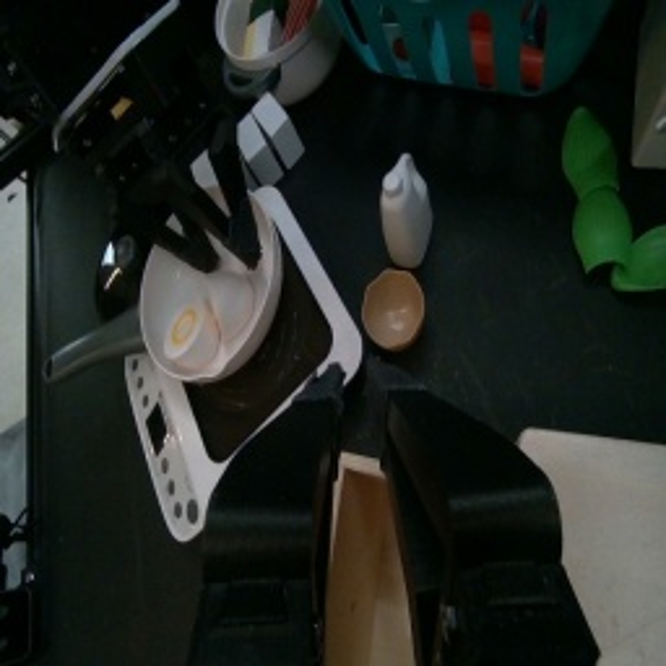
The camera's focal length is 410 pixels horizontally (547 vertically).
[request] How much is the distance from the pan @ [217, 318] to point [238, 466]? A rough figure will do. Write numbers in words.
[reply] twenty-two centimetres
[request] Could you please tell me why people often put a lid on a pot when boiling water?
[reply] A lid traps heat and steam, so the water boils faster.
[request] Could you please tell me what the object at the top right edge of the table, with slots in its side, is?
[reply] It is a teal plastic basket.
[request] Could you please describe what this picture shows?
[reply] The picture shows a dark tabletop seen from above a black gripper, with a pan on a white-framed cooktop, a small brown bowl, a white bottle, a green curved object and a teal basket.
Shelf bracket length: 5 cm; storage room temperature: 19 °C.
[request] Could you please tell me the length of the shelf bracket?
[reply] The shelf bracket is 5 cm long.
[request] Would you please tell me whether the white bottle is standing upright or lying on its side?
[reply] The white bottle appears to be standing upright.
